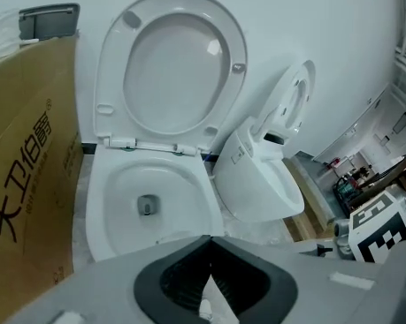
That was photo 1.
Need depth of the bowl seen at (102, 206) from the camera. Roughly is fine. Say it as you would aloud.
twenty-five centimetres
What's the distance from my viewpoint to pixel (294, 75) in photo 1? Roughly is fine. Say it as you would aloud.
fifty-two centimetres
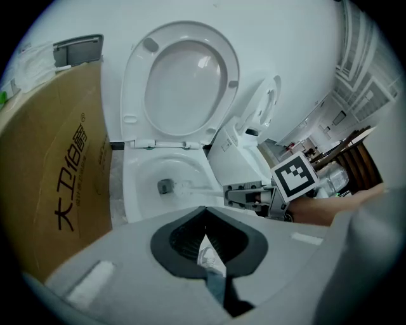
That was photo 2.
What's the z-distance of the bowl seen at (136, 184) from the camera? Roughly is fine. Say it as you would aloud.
twenty-six centimetres
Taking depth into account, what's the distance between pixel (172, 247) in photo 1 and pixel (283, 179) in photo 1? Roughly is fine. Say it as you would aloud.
ninety-six centimetres
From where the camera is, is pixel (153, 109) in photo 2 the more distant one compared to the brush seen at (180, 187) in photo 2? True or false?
false
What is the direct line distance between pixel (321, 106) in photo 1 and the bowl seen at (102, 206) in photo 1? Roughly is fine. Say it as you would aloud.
one hundred seventy-one centimetres
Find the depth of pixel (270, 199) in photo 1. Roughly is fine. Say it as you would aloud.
sixty-three centimetres
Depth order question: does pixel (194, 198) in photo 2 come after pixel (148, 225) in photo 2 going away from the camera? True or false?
true
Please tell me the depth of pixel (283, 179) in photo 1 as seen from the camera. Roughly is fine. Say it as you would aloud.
eighty-four centimetres
